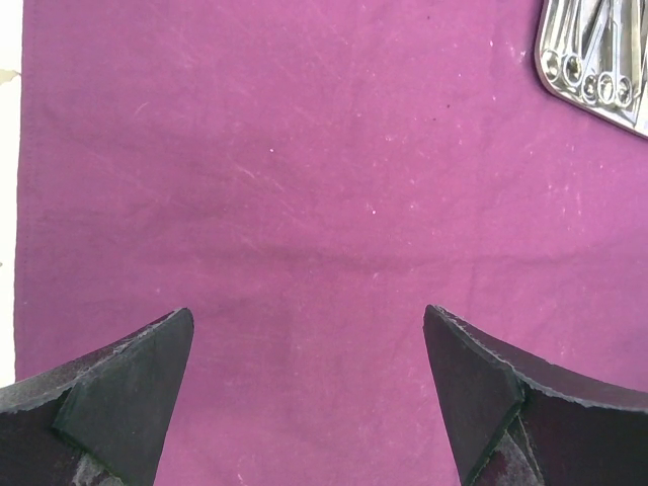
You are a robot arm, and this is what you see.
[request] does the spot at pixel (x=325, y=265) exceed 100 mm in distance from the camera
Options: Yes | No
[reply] Yes
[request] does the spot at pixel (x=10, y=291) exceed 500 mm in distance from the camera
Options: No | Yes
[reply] No
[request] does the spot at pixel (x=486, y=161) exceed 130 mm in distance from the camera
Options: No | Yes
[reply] Yes
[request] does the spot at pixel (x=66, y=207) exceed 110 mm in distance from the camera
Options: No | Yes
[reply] Yes
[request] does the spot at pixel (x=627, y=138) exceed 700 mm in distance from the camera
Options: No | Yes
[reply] No
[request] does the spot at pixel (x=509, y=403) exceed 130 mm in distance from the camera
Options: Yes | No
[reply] No
